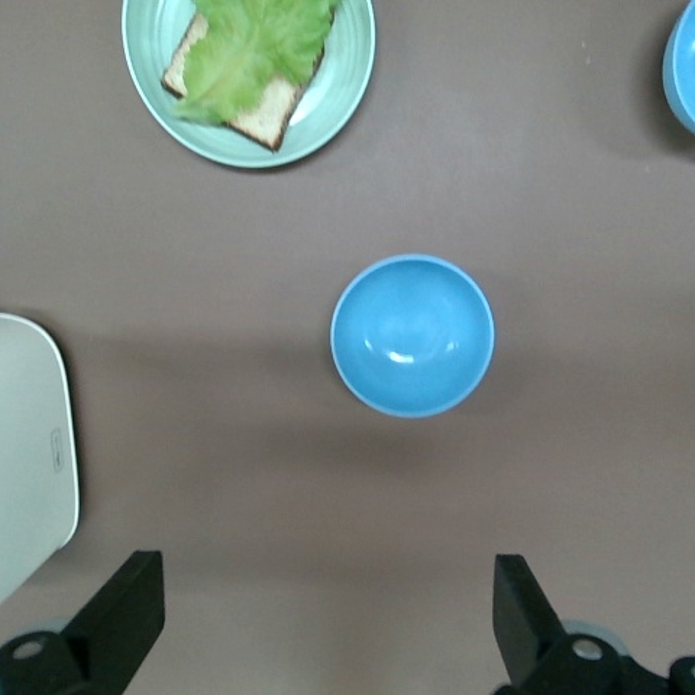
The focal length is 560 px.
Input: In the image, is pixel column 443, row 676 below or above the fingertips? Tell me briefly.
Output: Pixel column 443, row 676 appears below the fingertips in the image.
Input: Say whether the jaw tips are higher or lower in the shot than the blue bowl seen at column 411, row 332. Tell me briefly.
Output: The jaw tips are lower in the shot.
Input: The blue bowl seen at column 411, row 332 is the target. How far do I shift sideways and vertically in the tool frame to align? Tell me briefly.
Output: You'd move 5 cm to the right and 5 cm up.
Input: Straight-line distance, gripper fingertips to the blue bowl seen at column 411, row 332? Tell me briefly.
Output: Close to 35 cm.
